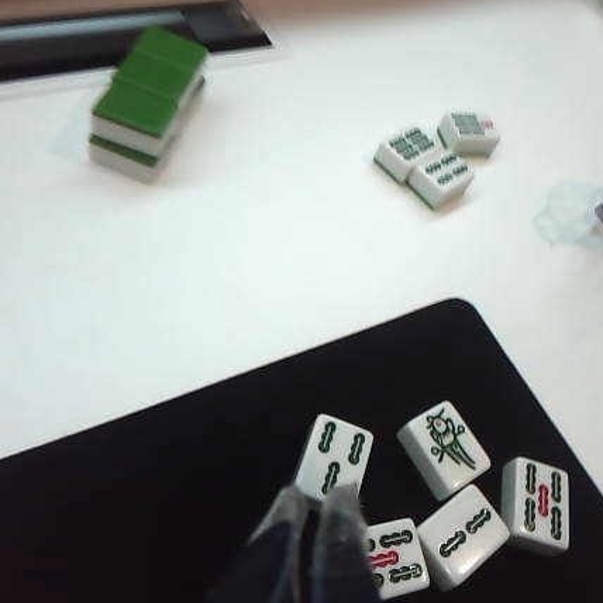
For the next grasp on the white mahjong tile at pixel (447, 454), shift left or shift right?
Easy: right.

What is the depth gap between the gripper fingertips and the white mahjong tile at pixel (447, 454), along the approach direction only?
Around 195 millimeters forward.

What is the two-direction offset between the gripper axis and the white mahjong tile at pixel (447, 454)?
It's 48 millimeters right and 183 millimeters down in the gripper's frame.

